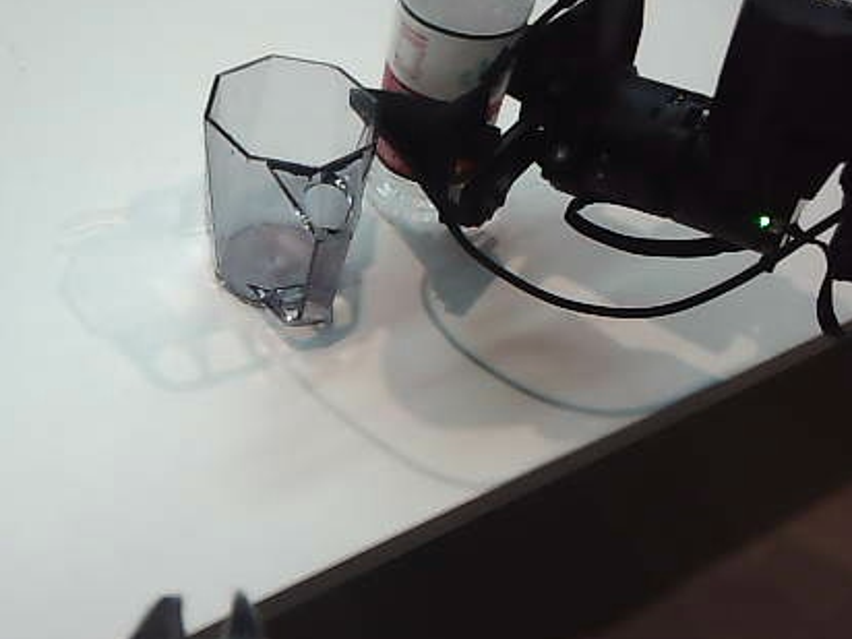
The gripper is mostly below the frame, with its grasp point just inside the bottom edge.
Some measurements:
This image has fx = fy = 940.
How far would the fingers have to move in a straight line to touch the bottle at x=460, y=3?
1: 21.8cm 2: 59.9cm 3: 13.2cm 4: 36.2cm
4
